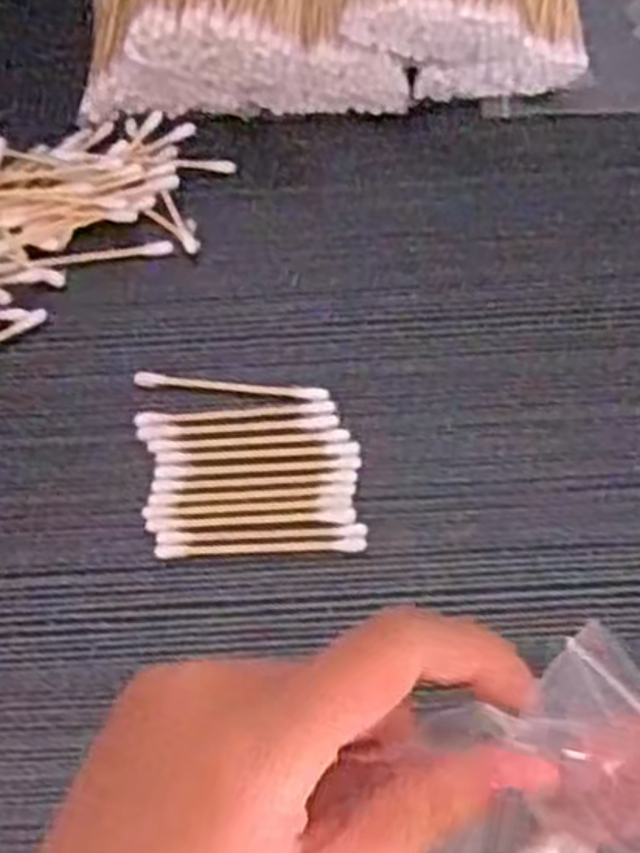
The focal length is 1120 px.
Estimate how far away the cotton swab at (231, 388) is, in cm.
40.1
